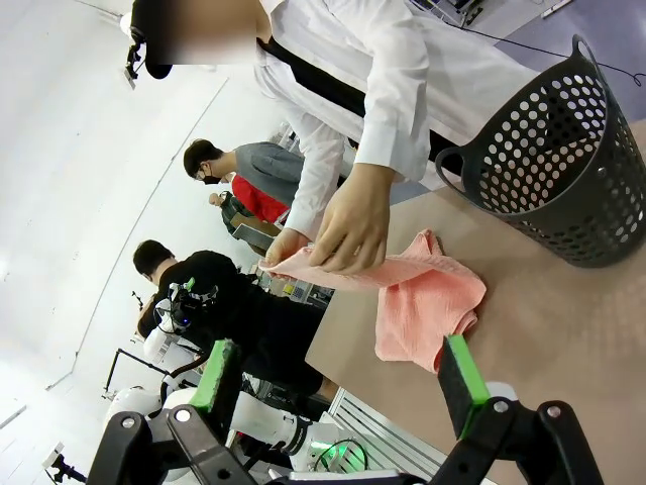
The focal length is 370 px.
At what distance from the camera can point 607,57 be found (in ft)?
4.95

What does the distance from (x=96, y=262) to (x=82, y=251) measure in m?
0.23

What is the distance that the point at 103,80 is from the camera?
3.75 metres

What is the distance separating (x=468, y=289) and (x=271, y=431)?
2.217ft

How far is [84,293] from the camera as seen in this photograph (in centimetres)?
377.4

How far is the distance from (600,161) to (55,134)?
16.647ft

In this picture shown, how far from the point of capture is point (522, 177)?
0.51 meters

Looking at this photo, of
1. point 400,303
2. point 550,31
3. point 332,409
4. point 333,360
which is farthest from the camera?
point 550,31

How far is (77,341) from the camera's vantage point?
371.3 cm

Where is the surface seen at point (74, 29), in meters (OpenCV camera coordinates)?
(-3.429, -2.988, 3.462)

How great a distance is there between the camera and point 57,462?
0.43 meters

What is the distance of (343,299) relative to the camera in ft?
3.88

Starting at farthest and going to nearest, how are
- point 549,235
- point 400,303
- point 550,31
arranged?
point 550,31, point 400,303, point 549,235

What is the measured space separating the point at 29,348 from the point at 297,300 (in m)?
3.95

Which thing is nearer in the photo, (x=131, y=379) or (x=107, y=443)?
(x=107, y=443)

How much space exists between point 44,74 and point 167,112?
1919mm

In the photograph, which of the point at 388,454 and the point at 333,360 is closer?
the point at 388,454

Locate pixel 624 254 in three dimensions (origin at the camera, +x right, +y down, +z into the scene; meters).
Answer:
(0.394, 0.007, 0.364)

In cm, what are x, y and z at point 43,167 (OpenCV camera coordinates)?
(-349.9, -101.1, 349.6)

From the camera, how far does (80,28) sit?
3502 millimetres

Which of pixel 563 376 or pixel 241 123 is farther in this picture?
pixel 241 123

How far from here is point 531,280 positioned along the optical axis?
1.752ft

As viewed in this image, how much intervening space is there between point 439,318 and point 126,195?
14.224ft
